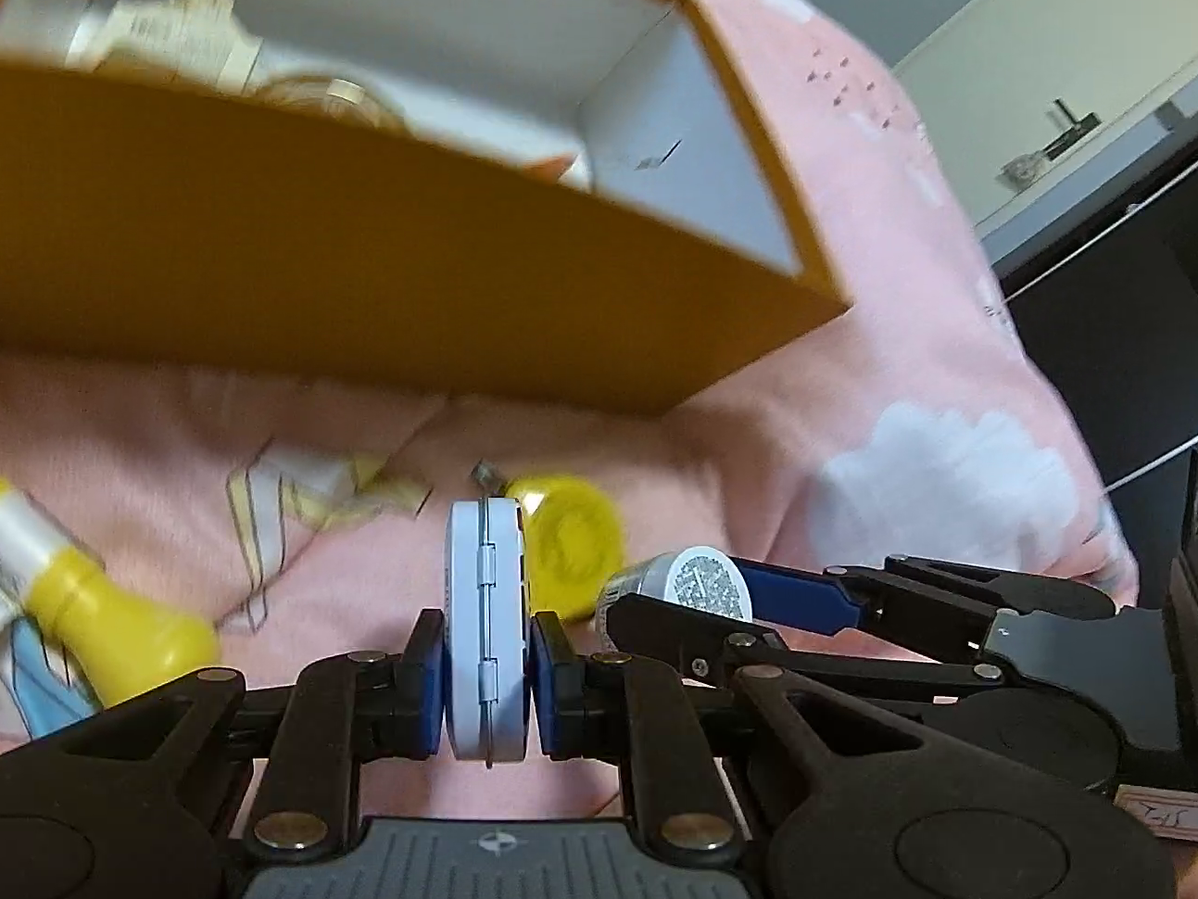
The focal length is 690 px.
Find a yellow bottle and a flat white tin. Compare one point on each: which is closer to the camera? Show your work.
Yellow bottle: pixel (85, 604), depth ≈ 15.0 cm
Flat white tin: pixel (486, 632), depth ≈ 12.8 cm
Depths: 12.8 < 15.0
Closer: flat white tin
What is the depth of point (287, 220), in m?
0.15
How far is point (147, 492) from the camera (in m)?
0.18
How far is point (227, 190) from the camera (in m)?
0.14
